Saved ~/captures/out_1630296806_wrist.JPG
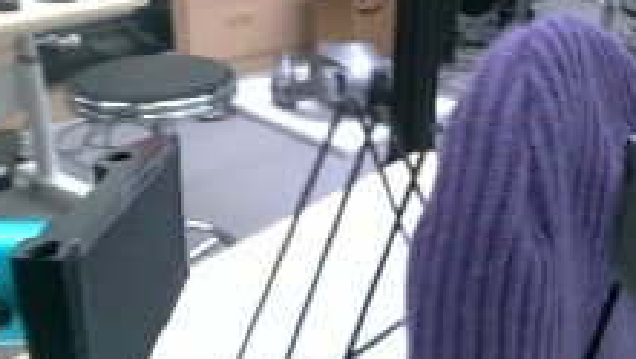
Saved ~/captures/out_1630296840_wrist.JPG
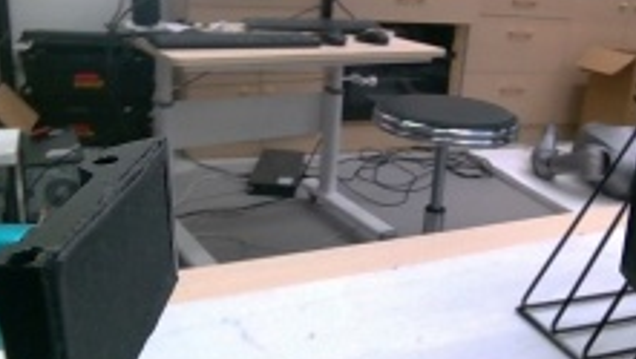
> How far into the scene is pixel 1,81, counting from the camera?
2.76 m
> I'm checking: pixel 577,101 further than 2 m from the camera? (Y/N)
Y
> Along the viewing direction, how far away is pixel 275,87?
2.58 m
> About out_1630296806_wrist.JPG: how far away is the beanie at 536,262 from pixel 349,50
2.35 m
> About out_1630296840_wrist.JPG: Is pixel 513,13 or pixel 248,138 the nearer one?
pixel 248,138
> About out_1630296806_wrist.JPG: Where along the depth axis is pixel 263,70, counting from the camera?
3.13 m
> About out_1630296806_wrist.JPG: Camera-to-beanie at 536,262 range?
0.17 m
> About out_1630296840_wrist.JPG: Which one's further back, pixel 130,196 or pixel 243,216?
pixel 243,216
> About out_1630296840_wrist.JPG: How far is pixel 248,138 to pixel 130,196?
1.94 m
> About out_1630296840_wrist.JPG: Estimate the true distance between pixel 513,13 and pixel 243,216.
1.69 m
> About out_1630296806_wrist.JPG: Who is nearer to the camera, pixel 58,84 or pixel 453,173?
pixel 453,173
